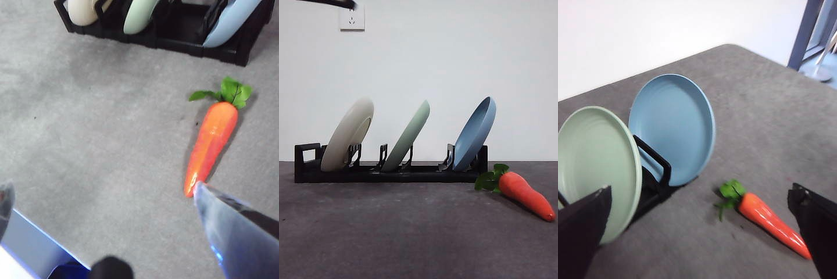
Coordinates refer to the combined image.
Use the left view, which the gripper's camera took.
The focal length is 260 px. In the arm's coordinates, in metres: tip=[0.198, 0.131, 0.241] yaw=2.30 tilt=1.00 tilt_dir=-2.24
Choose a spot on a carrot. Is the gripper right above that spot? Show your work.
Carrot: at (212, 140)
Where the gripper would land: (155, 267)
Error right in the picture ≈ 0.095 m
Error up in the picture ≈ 0.145 m
Picture right, in the arm's axes = (cos(yaw), sin(yaw)) = (cos(2.30), sin(2.30)) = (-0.666, 0.746)
Picture up, in the arm's axes = (-sin(yaw), cos(yaw)) = (-0.746, -0.666)
Move = error right × picture right + error up × picture up = 0.095 × (-0.666, 0.746) + 0.145 × (-0.746, -0.666) = (-0.171, -0.026) m
Target = tip + move = (0.198, 0.131) + (-0.171, -0.026) = (0.027, 0.105) m
Distance to move = √((-0.171)² + (-0.026)²) = 0.173 m
Lined up (within 0.02 m)? 0.173 ≥ 0.02, so no
